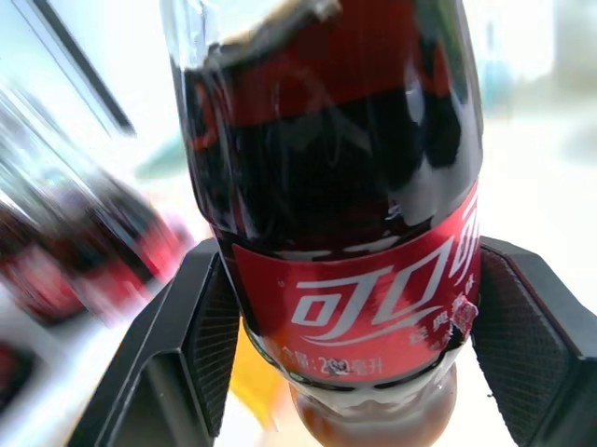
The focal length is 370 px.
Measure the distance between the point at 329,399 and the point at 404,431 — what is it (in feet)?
0.073

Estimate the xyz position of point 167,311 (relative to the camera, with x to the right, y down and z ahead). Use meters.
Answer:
(-0.022, 0.015, 0.063)

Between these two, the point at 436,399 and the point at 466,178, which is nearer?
the point at 466,178

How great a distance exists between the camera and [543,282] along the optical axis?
0.211ft

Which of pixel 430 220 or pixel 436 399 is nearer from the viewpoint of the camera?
pixel 430 220

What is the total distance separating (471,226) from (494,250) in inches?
0.69

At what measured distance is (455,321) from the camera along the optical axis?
0.216 ft

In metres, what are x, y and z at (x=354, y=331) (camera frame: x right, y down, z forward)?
(0.010, 0.018, 0.060)

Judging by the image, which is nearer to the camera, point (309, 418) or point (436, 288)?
point (436, 288)

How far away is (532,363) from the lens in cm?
6.3

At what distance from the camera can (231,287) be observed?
0.071 metres

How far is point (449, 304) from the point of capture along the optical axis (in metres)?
0.064

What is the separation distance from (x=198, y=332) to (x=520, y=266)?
2.36 inches

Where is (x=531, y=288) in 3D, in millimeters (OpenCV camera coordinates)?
(41, 11, 64)

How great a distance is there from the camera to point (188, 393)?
61mm

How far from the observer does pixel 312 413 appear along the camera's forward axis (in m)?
0.081

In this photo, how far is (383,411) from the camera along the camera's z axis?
73 millimetres

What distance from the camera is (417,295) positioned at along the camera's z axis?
0.059 m

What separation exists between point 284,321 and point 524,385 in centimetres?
4.4
